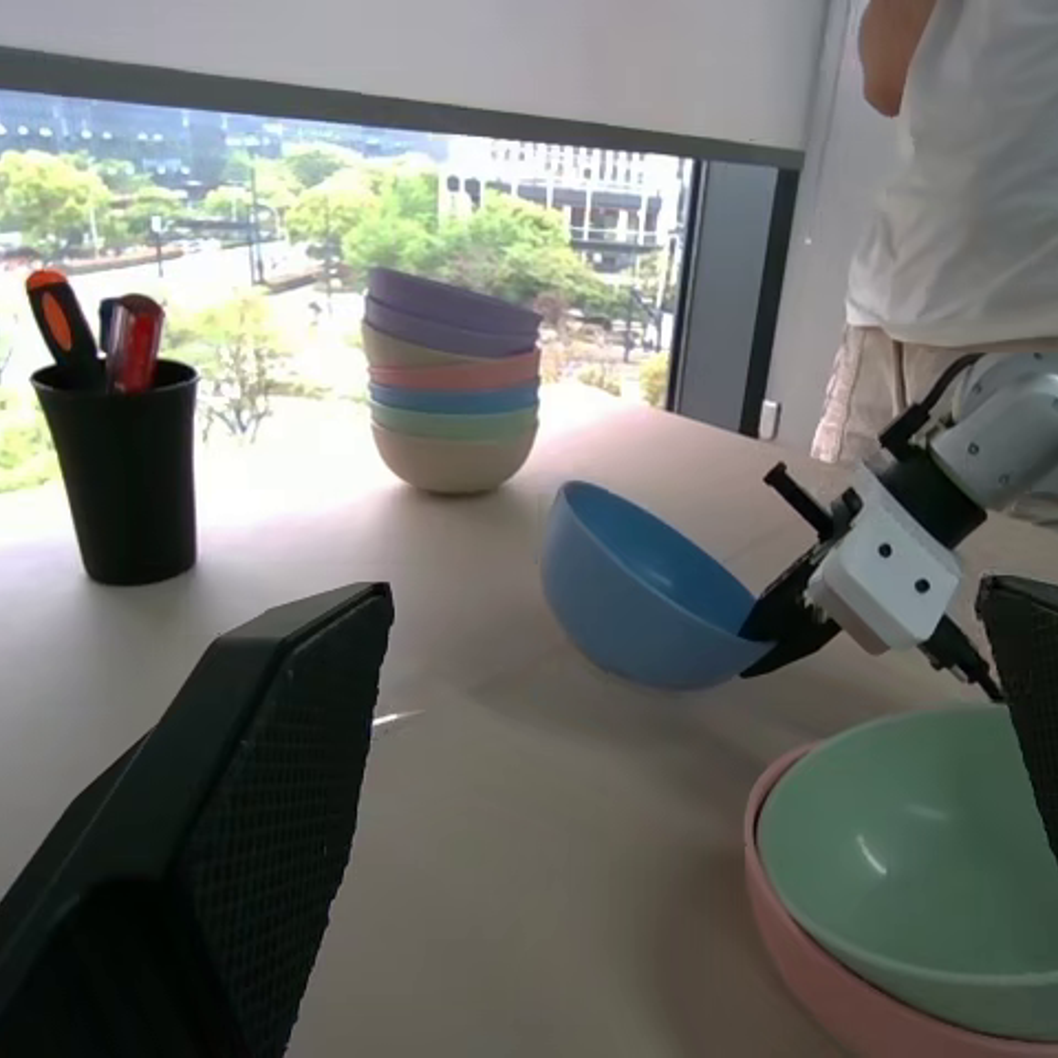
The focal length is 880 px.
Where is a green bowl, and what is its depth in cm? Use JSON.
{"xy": [424, 424], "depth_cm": 63.8}
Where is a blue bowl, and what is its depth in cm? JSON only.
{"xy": [655, 611], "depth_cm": 36.9}
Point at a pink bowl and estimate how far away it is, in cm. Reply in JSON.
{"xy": [876, 1026], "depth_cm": 22.6}
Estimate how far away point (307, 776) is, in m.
0.07
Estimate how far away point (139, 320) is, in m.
0.47
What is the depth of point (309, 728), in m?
0.08
